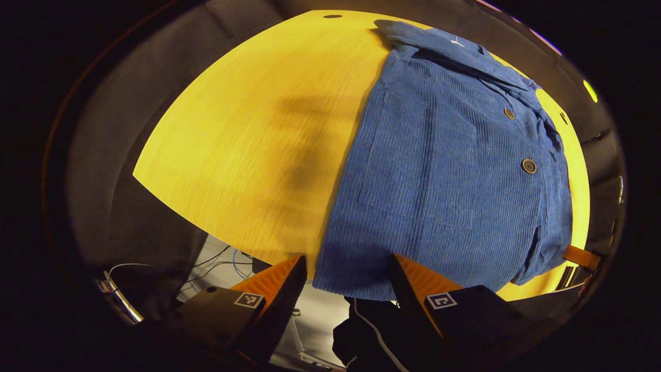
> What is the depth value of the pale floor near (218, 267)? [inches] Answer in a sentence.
The estimated depth of the pale floor near (218, 267) from the camera is 37.2 inches.
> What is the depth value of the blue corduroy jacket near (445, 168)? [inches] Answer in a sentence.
The estimated depth of the blue corduroy jacket near (445, 168) from the camera is 6.1 inches.
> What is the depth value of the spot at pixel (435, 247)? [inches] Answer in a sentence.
The estimated depth of the spot at pixel (435, 247) from the camera is 5.4 inches.
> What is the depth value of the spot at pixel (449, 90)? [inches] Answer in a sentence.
The estimated depth of the spot at pixel (449, 90) from the camera is 7.0 inches.
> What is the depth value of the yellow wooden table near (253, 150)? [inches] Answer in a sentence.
The estimated depth of the yellow wooden table near (253, 150) from the camera is 7.4 inches.
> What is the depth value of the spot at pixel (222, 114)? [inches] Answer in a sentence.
The estimated depth of the spot at pixel (222, 114) from the camera is 8.2 inches.
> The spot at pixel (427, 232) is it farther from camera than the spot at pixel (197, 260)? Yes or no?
No
